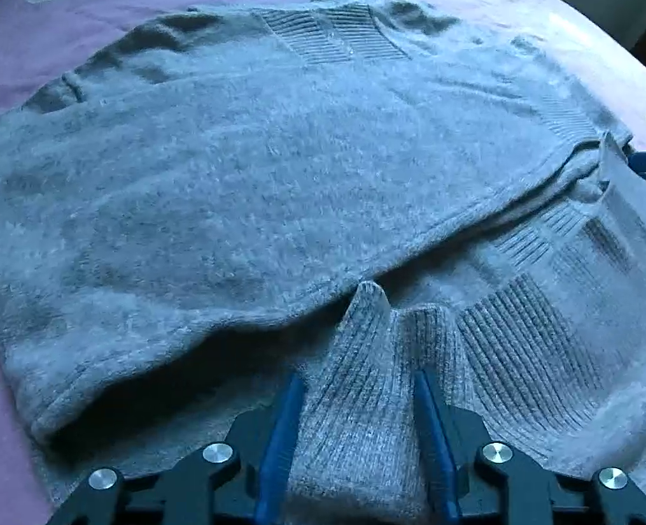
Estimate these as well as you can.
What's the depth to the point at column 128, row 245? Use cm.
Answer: Close to 12.8 centimetres.
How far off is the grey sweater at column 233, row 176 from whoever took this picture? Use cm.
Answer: Looks like 15.0 centimetres.
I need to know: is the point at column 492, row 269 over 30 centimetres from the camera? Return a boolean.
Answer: False
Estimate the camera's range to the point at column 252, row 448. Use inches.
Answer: Depth: 3.1 inches.
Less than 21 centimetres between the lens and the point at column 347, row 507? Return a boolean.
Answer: True
